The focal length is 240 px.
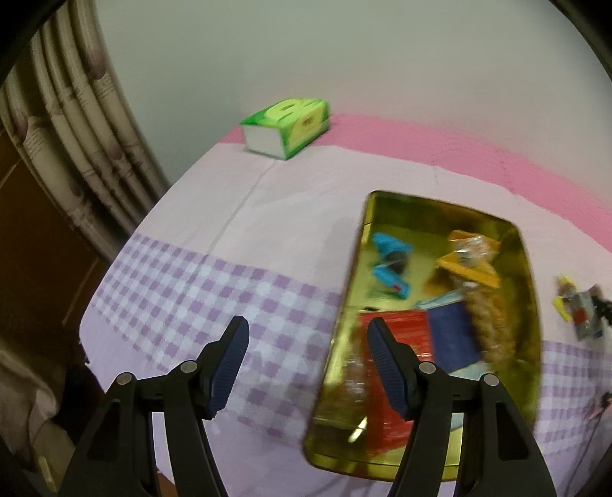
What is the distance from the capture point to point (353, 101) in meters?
0.411

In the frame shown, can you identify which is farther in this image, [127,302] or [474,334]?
[127,302]

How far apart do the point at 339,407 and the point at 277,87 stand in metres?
0.586

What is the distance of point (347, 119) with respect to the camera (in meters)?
0.427

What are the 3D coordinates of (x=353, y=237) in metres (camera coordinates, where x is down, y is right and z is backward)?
(-0.023, 0.052, -0.252)

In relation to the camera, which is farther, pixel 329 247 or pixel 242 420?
pixel 329 247

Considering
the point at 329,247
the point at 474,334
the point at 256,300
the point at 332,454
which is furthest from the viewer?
the point at 329,247

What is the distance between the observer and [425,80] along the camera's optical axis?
309 millimetres

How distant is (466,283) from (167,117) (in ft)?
2.933

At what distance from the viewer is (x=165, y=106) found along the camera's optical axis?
1.822 ft

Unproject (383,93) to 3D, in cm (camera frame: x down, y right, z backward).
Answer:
(-33.0, 15.7, -37.0)

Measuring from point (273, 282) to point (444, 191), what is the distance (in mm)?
260

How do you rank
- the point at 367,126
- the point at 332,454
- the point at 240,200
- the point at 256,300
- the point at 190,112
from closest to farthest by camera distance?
the point at 332,454 < the point at 256,300 < the point at 240,200 < the point at 367,126 < the point at 190,112

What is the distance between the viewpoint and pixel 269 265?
241mm

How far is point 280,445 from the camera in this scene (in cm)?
14.3

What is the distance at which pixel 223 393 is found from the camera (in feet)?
0.237

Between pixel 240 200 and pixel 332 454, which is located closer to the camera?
pixel 332 454

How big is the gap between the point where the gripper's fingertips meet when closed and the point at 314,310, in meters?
0.080

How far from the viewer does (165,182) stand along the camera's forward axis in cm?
88.2

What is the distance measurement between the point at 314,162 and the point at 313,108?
10.6cm

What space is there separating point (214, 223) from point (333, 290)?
17.9cm

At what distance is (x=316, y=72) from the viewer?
0.381 metres

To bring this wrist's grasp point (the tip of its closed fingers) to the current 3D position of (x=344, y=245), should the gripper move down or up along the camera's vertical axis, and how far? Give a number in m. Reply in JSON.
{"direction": "up", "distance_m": 0.048}

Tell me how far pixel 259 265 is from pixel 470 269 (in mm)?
210

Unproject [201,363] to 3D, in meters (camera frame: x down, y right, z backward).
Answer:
(0.039, -0.038, -0.074)

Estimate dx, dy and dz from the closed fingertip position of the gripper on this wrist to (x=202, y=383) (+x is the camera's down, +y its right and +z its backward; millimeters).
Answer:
(7, -35, 64)

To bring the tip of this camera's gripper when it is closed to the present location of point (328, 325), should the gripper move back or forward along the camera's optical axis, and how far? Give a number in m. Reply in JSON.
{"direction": "forward", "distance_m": 0.069}
